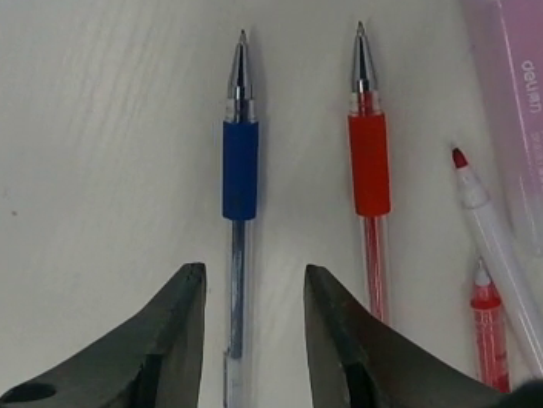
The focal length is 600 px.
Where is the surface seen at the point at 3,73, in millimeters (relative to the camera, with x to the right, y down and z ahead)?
(-82, -40, 181)

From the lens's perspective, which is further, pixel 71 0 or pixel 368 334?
pixel 71 0

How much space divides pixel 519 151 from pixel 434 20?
42 mm

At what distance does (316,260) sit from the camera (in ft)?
0.617

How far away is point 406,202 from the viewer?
0.590 feet

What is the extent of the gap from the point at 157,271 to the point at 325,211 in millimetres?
58

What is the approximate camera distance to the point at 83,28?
0.573ft

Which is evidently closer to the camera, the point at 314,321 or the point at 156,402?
the point at 156,402

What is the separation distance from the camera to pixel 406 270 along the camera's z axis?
18.6 centimetres

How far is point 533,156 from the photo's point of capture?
16.2cm

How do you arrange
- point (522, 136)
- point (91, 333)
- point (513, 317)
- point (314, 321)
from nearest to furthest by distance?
1. point (314, 321)
2. point (522, 136)
3. point (513, 317)
4. point (91, 333)

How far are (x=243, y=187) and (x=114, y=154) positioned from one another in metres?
0.042

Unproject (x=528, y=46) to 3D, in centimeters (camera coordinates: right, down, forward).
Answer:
(6.6, -4.0, 15.4)

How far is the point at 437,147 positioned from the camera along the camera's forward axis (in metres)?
0.174

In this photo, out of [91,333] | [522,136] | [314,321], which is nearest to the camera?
[314,321]

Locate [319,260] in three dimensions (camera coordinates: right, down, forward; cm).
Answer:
(1.5, 1.8, 18.8)

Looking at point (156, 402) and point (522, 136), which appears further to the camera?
point (522, 136)

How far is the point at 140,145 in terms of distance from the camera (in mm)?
183

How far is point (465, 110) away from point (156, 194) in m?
0.095

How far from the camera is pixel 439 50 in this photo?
166 millimetres

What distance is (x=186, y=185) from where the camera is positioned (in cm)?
18.5

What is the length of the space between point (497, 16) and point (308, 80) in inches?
2.06

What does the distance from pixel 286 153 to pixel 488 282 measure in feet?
0.235
